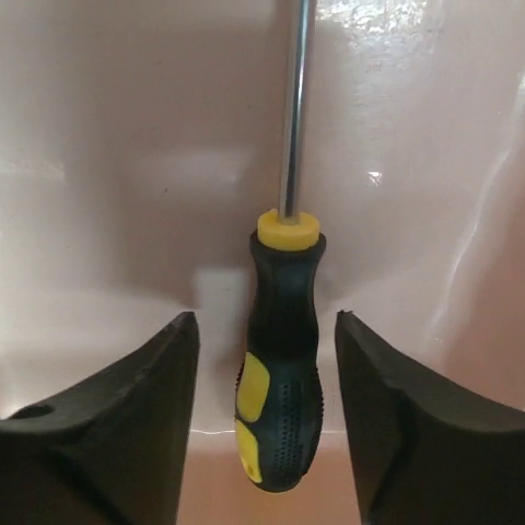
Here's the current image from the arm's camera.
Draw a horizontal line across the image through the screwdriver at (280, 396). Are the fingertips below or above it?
above
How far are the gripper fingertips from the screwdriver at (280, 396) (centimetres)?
2.3 centimeters
